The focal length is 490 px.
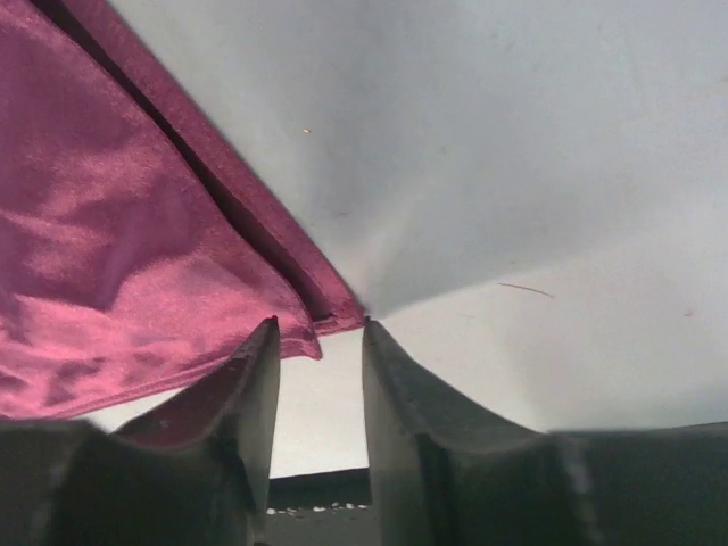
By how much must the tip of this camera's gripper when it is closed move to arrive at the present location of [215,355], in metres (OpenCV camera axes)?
(-0.041, 0.013, 0.027)

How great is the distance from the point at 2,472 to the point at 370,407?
87mm

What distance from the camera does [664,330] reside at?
0.466 ft

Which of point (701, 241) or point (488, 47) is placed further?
point (701, 241)

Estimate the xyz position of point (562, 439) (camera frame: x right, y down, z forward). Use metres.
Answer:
(0.013, 0.011, 0.034)

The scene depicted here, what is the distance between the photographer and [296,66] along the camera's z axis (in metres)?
0.106

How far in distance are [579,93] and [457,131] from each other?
0.025 metres

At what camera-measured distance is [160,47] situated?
0.351ft

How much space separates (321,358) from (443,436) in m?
0.109

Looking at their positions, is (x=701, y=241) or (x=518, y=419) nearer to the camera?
(x=701, y=241)

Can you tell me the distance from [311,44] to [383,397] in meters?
0.074

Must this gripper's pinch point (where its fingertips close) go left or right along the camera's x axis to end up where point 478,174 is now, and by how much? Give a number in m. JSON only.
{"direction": "right", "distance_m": 0.040}

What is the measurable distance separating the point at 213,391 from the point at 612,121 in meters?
0.097

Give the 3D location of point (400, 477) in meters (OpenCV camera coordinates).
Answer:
(0.005, 0.030, 0.072)

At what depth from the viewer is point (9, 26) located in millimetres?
107

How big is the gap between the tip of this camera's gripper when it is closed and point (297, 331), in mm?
16

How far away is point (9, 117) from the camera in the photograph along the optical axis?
4.85 inches

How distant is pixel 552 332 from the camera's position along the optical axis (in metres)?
0.149

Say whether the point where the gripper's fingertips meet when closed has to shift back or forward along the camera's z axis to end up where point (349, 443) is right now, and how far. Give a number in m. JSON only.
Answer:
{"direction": "forward", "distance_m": 0.062}

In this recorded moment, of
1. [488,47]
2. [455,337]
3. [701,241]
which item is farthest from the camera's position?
[455,337]

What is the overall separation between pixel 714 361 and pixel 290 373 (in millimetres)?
134

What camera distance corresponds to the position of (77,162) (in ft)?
0.422

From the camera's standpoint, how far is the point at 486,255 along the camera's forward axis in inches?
5.25

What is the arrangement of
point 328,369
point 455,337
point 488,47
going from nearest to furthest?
1. point 488,47
2. point 455,337
3. point 328,369

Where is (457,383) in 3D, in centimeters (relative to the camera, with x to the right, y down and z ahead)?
(3.2, 3.8, 17.3)

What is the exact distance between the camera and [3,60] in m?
0.113

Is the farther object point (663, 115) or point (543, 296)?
point (543, 296)
